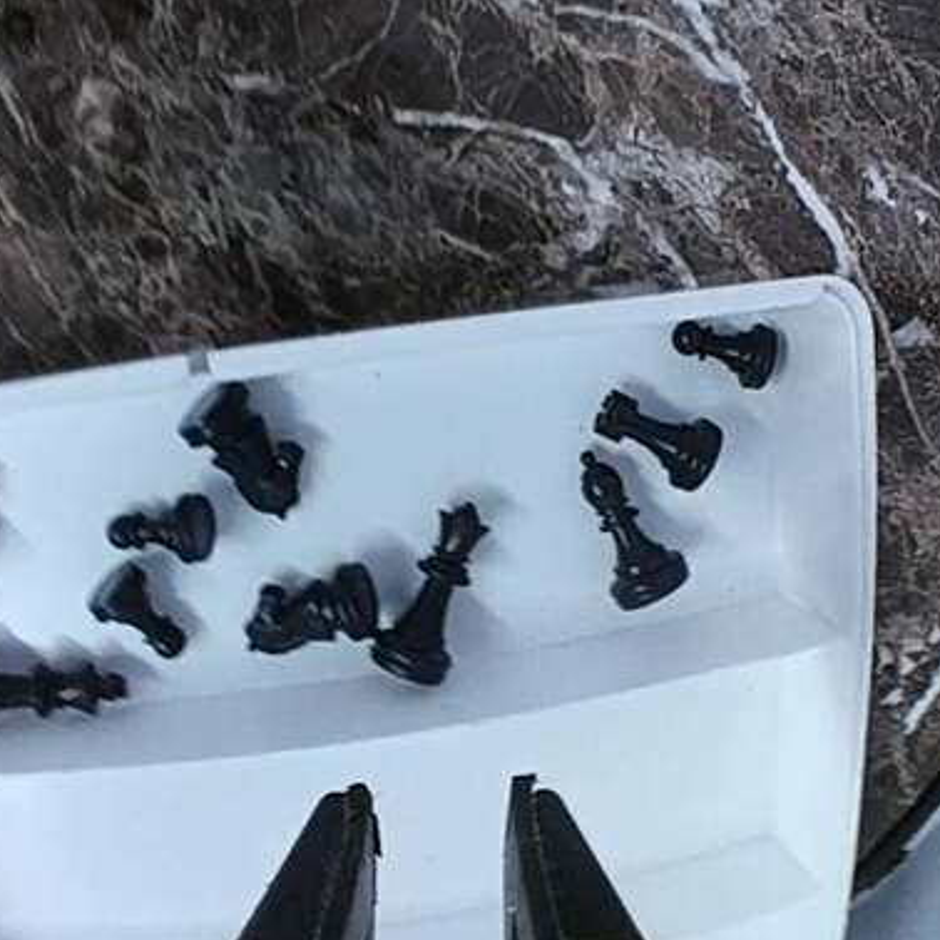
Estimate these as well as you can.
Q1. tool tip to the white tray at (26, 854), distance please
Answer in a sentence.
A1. The white tray lies roughly 16.5 cm from the fingertips.

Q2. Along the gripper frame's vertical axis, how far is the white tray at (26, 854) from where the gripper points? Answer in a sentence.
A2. For the arm to point straight at the white tray at (26, 854), its up/down shift in gripper coordinates is 10.7 cm down.

